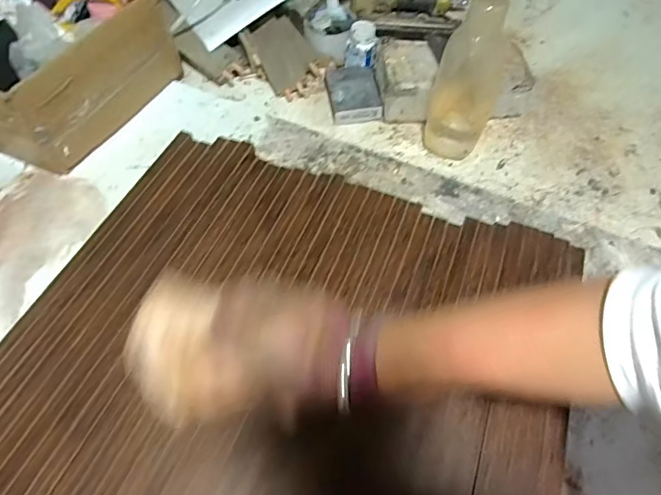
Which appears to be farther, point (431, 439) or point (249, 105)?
point (249, 105)

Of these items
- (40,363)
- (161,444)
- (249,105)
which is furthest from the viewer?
(249,105)

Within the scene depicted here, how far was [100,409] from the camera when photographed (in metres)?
0.349

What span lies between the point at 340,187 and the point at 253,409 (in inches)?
10.00

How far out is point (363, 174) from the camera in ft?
1.837

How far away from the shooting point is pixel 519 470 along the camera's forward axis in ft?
1.077

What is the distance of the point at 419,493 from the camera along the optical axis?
321 millimetres

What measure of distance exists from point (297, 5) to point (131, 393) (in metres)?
0.603

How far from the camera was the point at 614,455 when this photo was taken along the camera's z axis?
1.256ft

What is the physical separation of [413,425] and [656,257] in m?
0.359

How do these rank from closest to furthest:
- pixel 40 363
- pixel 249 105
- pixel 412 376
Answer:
pixel 412 376, pixel 40 363, pixel 249 105

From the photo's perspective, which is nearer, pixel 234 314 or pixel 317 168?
pixel 234 314

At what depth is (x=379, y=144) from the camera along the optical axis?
0.612m

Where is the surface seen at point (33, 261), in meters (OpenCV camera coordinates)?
(-0.330, 0.016, 0.478)

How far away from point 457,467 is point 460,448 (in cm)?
1.4

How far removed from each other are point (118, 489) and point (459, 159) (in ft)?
1.730

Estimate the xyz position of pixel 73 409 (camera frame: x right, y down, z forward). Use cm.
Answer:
(-20.9, 13.2, 34.9)

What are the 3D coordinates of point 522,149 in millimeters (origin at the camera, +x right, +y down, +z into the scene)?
(271, -138, 606)

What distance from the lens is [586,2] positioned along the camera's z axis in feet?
2.849

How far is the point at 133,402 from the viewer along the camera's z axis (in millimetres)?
351

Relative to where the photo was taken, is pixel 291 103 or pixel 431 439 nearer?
pixel 431 439

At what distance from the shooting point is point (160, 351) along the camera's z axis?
36.8 cm

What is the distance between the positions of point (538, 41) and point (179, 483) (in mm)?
853
